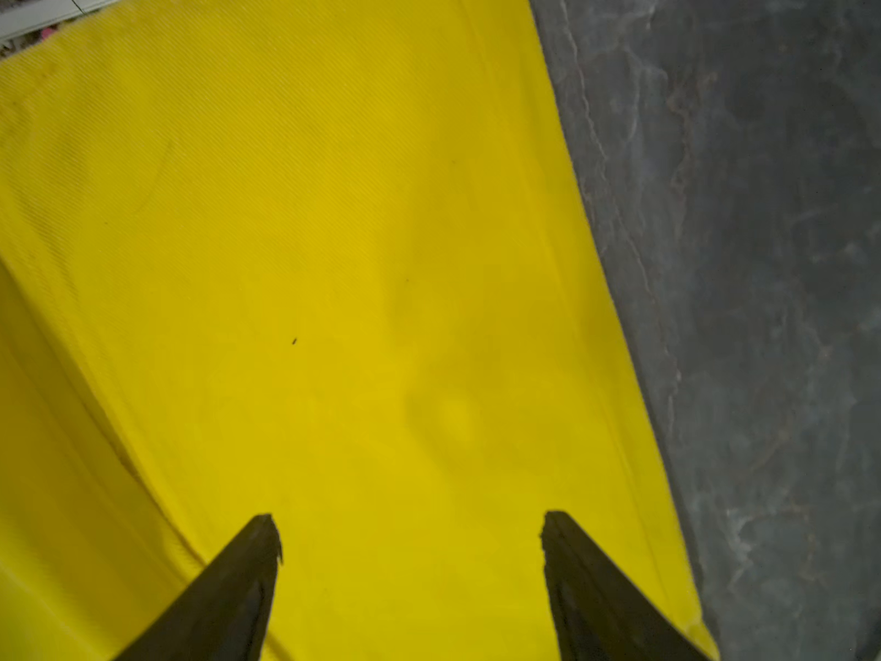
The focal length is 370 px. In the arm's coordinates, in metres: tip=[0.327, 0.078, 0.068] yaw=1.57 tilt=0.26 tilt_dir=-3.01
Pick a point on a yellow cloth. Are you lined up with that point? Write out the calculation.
Yellow cloth: at (279, 210)
Going straight down, the gripper lands at: (402, 430)
Error right in the picture ~ -0.045 m
Error up in the picture ~ 0.081 m
Picture right, in the arm's axes = (cos(yaw), sin(yaw)) = (cos(1.57), sin(1.57)) = (0.001, 1.000)
Picture up, in the arm's axes = (-sin(yaw), cos(yaw)) = (-1.000, 0.001)
Move = error right * picture right + error up * picture up = -0.045 * (0.001, 1.000) + 0.081 * (-1.000, 0.001) = (-0.081, -0.045) m
New position = tip + move = (0.327, 0.078) + (-0.081, -0.045) = (0.246, 0.033) m
Length of the move = sqrt((-0.081)**2 + (-0.045)**2) = 0.093 m
Lined up (within 0.02 m)? 0.093 >= 0.02, so no
